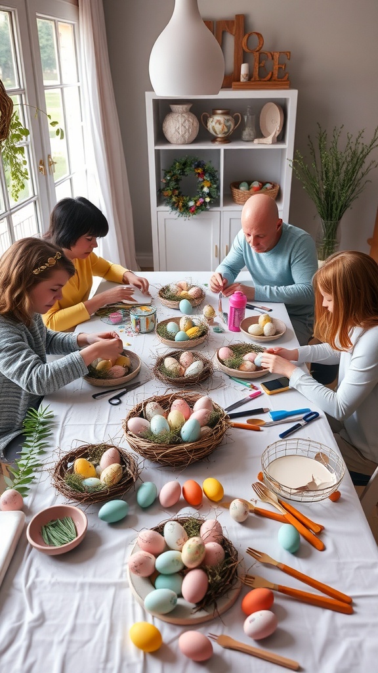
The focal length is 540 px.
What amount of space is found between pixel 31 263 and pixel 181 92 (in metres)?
0.69

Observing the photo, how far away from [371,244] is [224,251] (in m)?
1.16

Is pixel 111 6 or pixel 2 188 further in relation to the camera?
pixel 111 6

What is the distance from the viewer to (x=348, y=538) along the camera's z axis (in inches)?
43.9

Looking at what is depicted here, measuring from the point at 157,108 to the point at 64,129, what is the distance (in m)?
0.73

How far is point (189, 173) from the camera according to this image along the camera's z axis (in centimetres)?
389

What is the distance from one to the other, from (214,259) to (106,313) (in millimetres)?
1915

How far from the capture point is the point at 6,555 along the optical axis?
3.47 ft

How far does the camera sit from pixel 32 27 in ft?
9.03

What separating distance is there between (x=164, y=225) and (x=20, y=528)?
9.89 ft

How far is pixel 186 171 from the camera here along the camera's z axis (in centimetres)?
376

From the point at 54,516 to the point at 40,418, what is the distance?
40cm

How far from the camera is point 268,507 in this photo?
120cm

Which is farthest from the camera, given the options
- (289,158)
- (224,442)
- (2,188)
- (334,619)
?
(289,158)

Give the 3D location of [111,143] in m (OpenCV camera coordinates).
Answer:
(-0.55, -1.37, 3.86)

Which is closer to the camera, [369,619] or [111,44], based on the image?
[369,619]

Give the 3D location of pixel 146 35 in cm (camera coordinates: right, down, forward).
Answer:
(-30, -214, 385)

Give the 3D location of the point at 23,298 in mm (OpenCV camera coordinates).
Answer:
(-490, -114, 1608)

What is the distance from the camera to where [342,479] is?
1.28 metres

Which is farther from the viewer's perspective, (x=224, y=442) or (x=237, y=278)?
(x=237, y=278)

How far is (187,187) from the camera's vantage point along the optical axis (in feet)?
13.8

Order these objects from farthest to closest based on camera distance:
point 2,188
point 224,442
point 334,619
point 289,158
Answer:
1. point 289,158
2. point 2,188
3. point 224,442
4. point 334,619

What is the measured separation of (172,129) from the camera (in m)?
3.69
